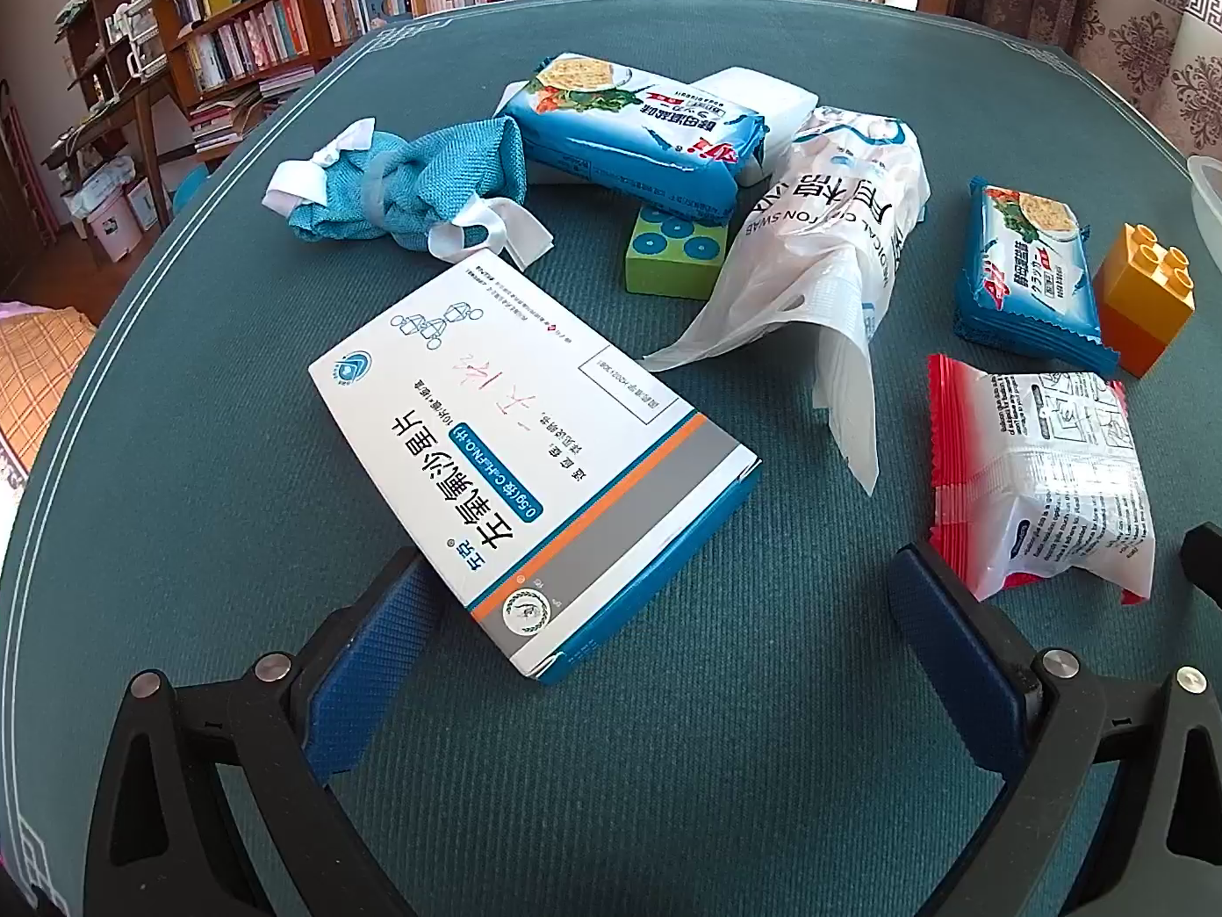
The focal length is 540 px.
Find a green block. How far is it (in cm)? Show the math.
Location: (674, 250)
Endpoints: (665, 297), (683, 221)
Size in pixels = sqrt((683 - 665)**2 + (297 - 221)**2) = 78 px
True size ~ 2.4 cm
Depth = focal length * true size / size in pixels = 540 * 2.4 / 78 = 16.6 cm
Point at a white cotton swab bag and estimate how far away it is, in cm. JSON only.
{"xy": [832, 233], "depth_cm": 11.5}
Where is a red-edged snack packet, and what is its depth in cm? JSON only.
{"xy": [1052, 479], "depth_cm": 9.5}
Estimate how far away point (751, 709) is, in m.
0.09
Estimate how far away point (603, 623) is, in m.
0.09
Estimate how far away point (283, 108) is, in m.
0.31
